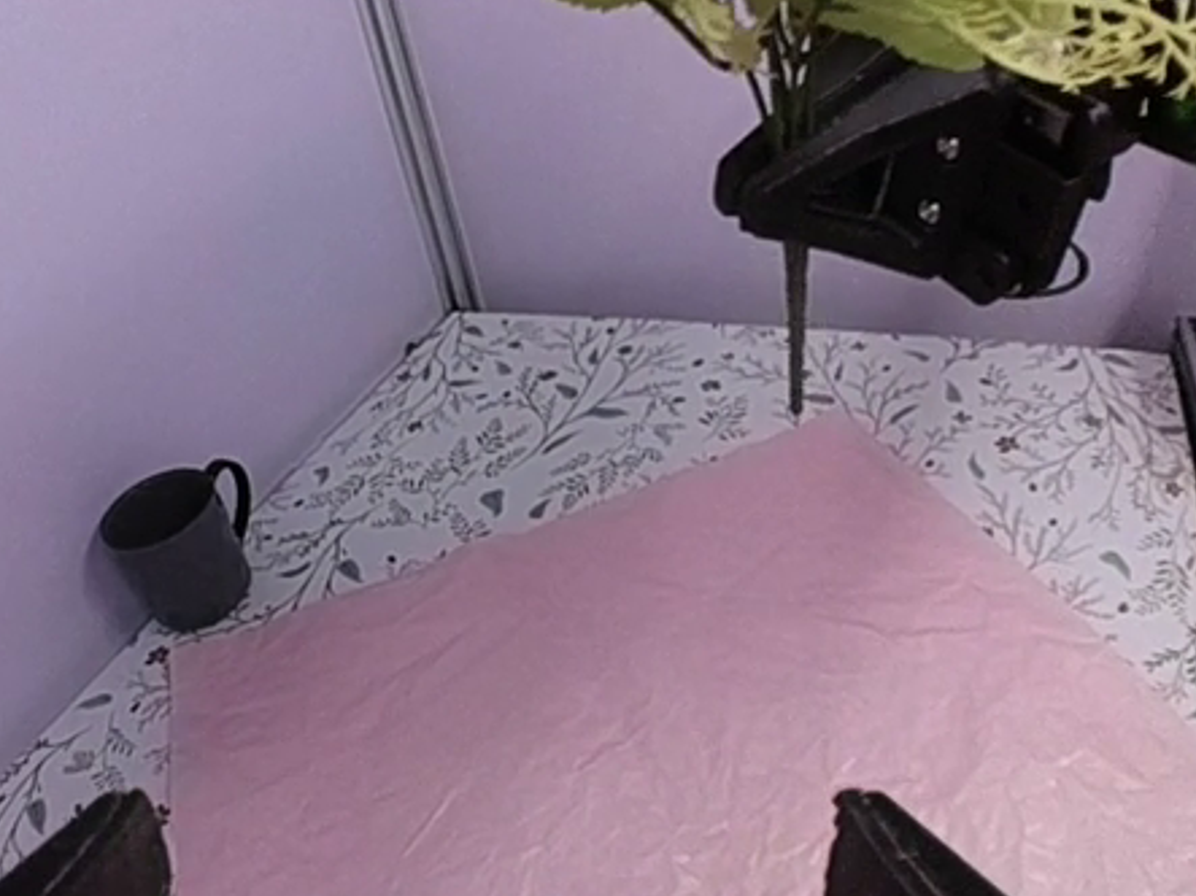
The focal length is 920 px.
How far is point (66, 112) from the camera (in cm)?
58.4
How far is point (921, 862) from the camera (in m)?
0.073
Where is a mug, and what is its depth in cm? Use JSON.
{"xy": [168, 570], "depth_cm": 59.7}
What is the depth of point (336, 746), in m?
0.513
